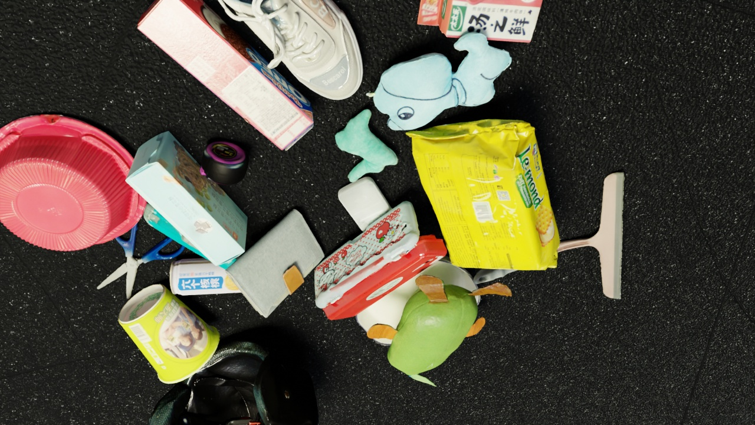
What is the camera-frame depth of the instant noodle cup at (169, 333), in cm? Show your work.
Edge pixels: (139, 291), (199, 369)
Real size across the view ≈ 15.1 cm
Size in pixels = sqrt((199 - 139)^2 + (369 - 291)^2) = 98 px
Focal length ≈ 540 px
Distance = focal length * real size / size in pixels = 540 * 15.1 / 98 = 83.2 cm
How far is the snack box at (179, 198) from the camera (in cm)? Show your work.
Edge pixels: (139, 147), (244, 252)
Real size across the view ≈ 19.2 cm
Size in pixels = sqrt((244 - 139)^2 + (252 - 147)^2) = 148 px
Distance = focal length * real size / size in pixels = 540 * 19.2 / 148 = 70.1 cm
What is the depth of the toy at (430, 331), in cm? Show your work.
Edge pixels: (500, 283), (417, 381)
Real size across the view ≈ 19.8 cm
Size in pixels = sqrt((500 - 417)^2 + (381 - 283)^2) = 128 px
Distance = focal length * real size / size in pixels = 540 * 19.8 / 128 = 83.5 cm
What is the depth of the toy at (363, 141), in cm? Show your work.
Edge pixels: (352, 117), (378, 173)
Real size across the view ≈ 8.0 cm
Size in pixels = sqrt((378 - 352)^2 + (173 - 117)^2) = 62 px
Distance = focal length * real size / size in pixels = 540 * 8.0 / 62 = 69.7 cm
